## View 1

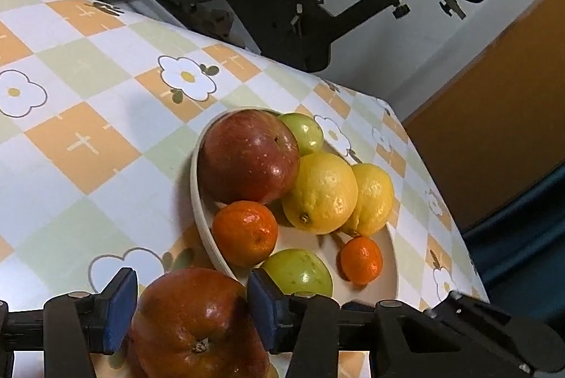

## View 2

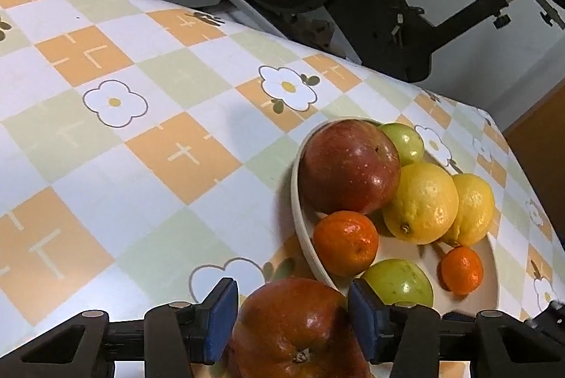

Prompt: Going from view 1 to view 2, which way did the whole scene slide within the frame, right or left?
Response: right

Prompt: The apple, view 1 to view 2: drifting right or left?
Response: right

